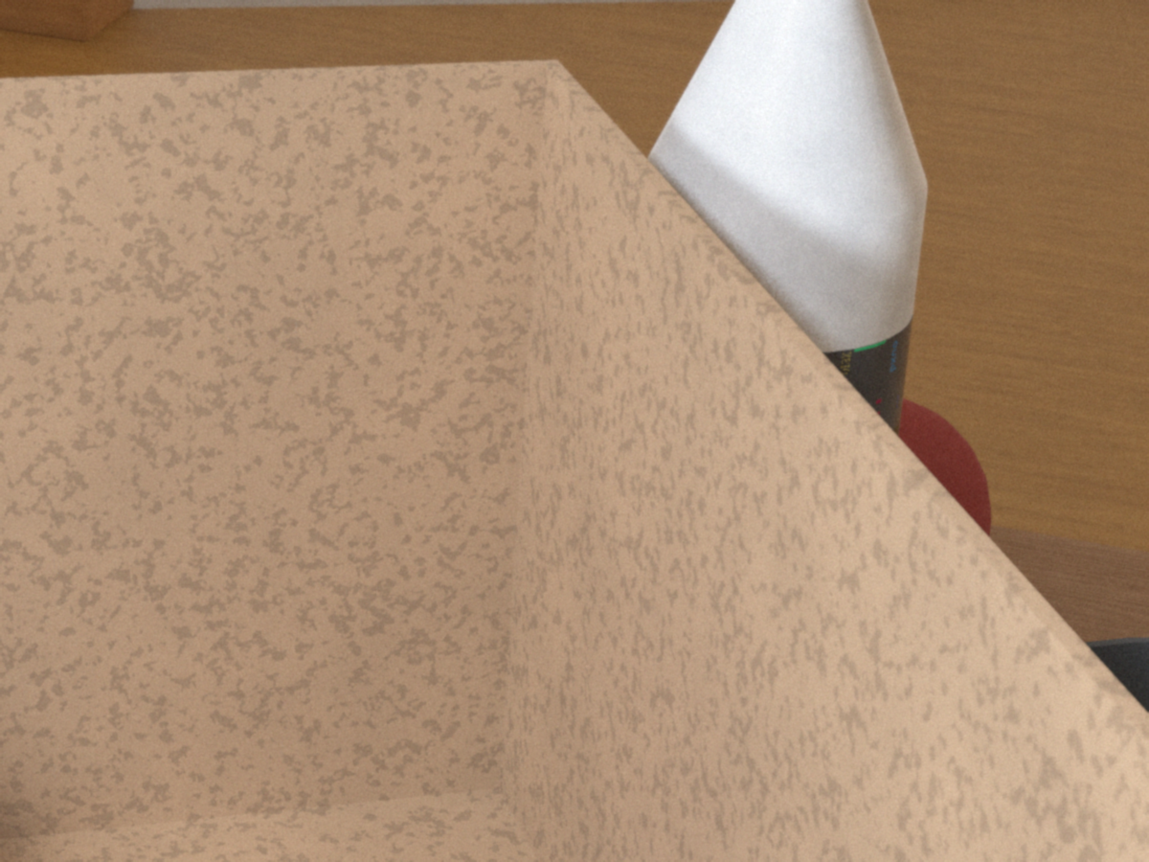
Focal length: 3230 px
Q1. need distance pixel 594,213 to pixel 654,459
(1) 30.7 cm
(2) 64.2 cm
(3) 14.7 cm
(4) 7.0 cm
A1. 4

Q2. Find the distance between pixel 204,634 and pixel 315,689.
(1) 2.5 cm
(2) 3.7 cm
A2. 2

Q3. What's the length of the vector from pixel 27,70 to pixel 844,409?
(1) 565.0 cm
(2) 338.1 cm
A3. 2

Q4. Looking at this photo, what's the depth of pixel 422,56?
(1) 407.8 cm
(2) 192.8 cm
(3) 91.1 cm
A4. 1

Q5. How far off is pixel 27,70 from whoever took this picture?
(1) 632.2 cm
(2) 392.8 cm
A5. 2

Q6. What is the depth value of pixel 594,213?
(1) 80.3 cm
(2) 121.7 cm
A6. 1

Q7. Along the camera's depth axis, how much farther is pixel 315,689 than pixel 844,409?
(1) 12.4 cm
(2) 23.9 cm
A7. 2

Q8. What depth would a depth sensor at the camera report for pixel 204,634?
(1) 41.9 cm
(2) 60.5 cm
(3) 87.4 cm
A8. 3

